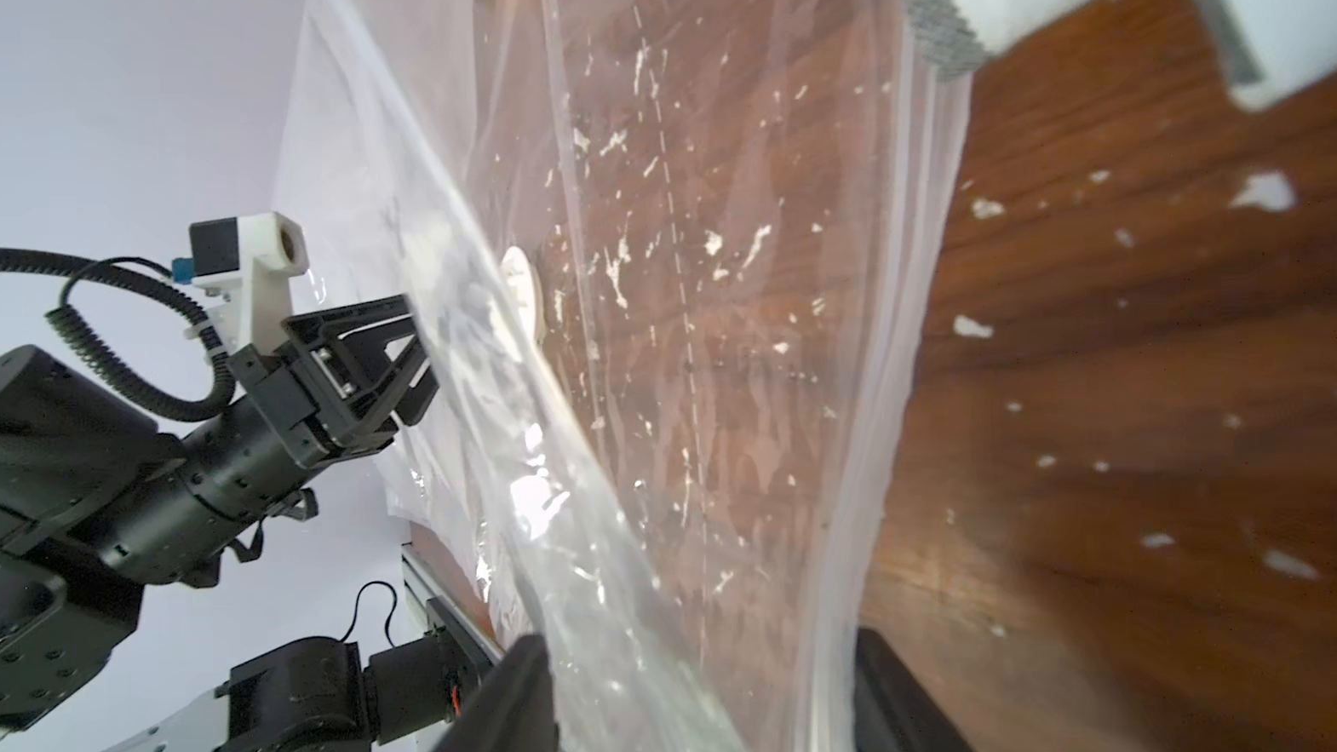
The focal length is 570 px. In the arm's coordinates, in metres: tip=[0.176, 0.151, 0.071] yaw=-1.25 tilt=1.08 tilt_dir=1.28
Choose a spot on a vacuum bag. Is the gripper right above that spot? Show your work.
Vacuum bag: pixel (717, 357)
Spot straight below the gripper: (890, 595)
Offset right in the picture ≈ -0.054 m
Offset up in the picture ≈ 0.050 m
Picture right, in the arm's axes = (cos(yaw), sin(yaw)) = (cos(-1.25), sin(-1.25)) = (0.315, -0.949)
Picture up, in the arm's axes = (-sin(yaw), cos(yaw)) = (0.949, 0.315)
Move = offset right × picture right + offset up × picture up = -0.054 × (0.315, -0.949) + 0.050 × (0.949, 0.315) = (0.030, 0.067) m
Target = tip + move = (0.176, 0.151) + (0.030, 0.067) = (0.206, 0.218) m
Distance to move = √(0.030² + 0.067²) = 0.073 m
Lined up (within 0.02 m)? 0.073 ≥ 0.02, so no
